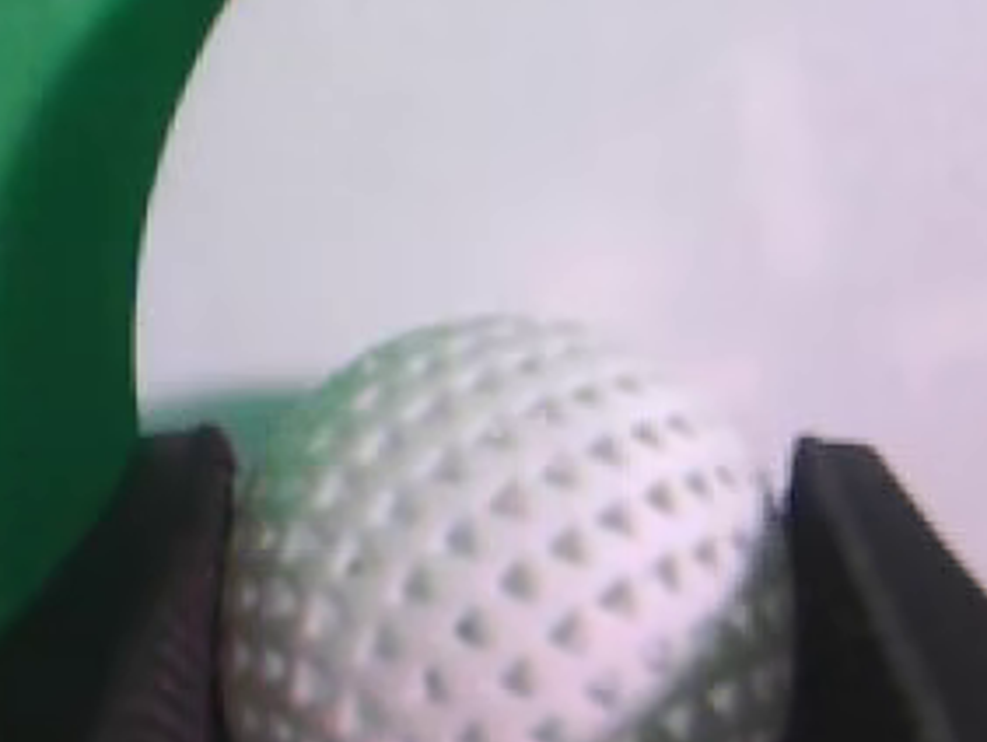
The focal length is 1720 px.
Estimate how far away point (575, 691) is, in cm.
9.5
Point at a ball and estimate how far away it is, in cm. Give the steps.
Position in the image: (509, 659)
Edges: (225, 628), (789, 628)
Span in pixels = 789 - 225 = 564 px
Physical span ≈ 3.4 cm
Distance from the camera = focal length · physical span / span in pixels = 1720 · 3.4 / 564 = 10.4 cm
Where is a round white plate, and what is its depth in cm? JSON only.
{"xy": [859, 26], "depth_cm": 15.1}
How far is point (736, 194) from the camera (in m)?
0.153
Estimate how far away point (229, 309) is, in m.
0.153
